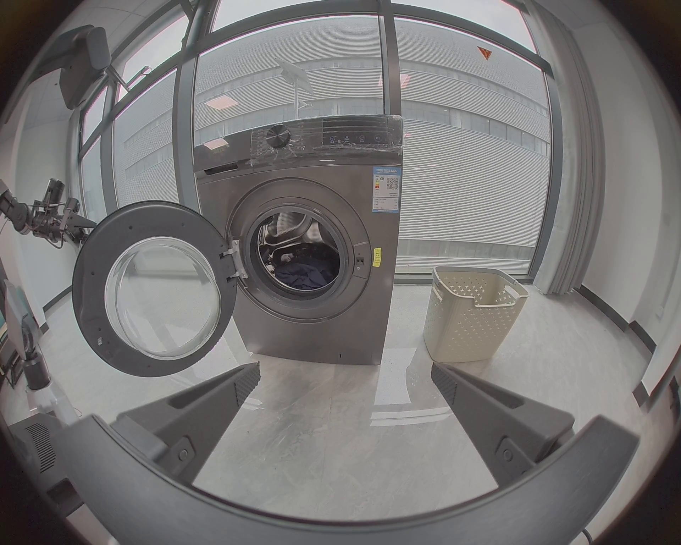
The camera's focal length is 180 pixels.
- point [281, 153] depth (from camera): 389 mm
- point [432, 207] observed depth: 1096 mm
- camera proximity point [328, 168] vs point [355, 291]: Point [328, 168]
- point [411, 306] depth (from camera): 1076 mm
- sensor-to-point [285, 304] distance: 600 mm
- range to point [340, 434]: 467 mm
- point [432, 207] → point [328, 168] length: 949 mm
